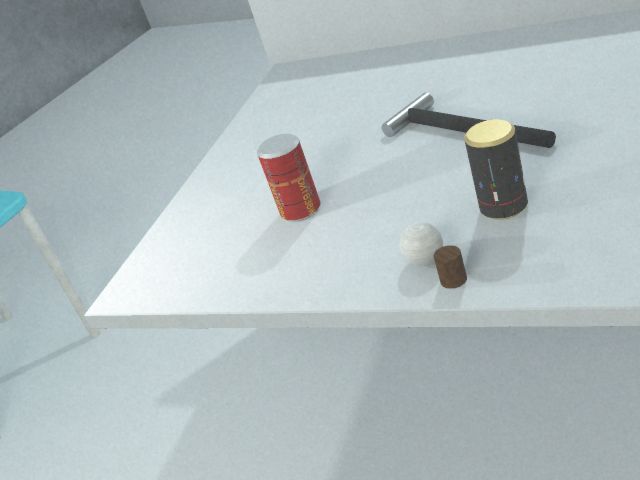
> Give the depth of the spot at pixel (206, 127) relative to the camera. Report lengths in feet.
10.5ft
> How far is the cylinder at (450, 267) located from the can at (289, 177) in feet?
1.0ft
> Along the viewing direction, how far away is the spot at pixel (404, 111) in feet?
4.6ft
